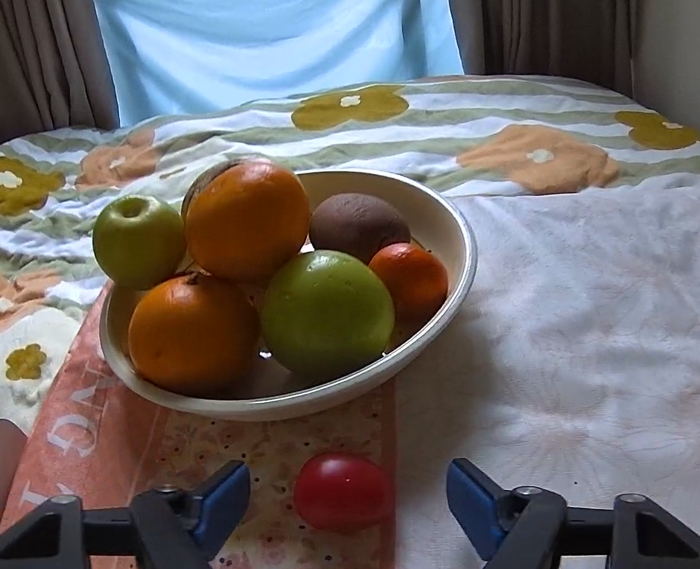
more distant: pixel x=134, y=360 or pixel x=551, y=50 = pixel x=551, y=50
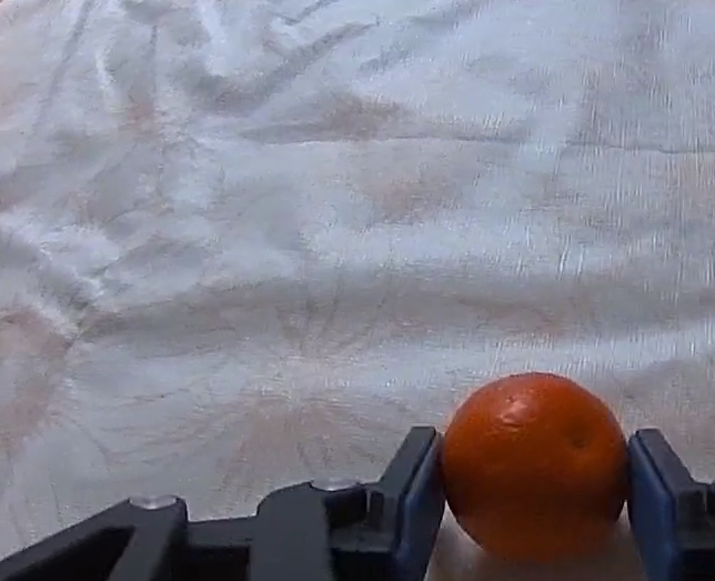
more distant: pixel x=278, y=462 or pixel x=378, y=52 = pixel x=378, y=52
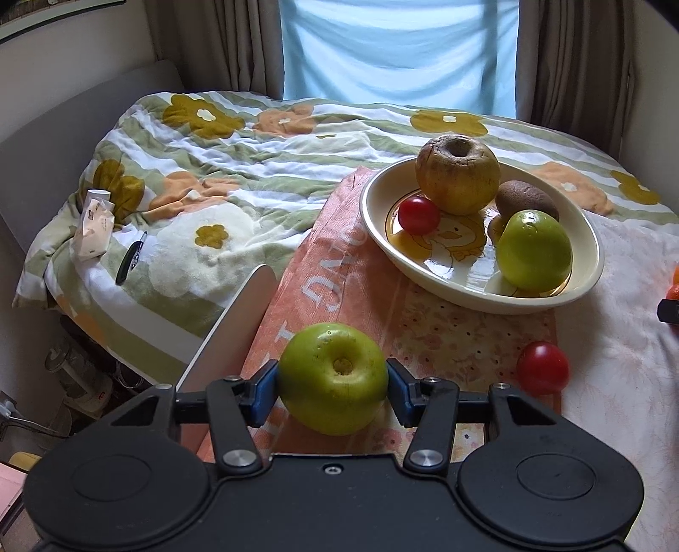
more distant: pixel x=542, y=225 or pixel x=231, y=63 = pixel x=231, y=63
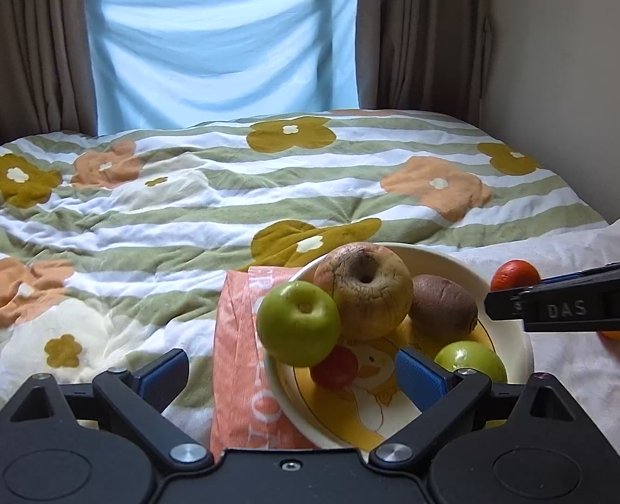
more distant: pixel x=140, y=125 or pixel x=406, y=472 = pixel x=140, y=125
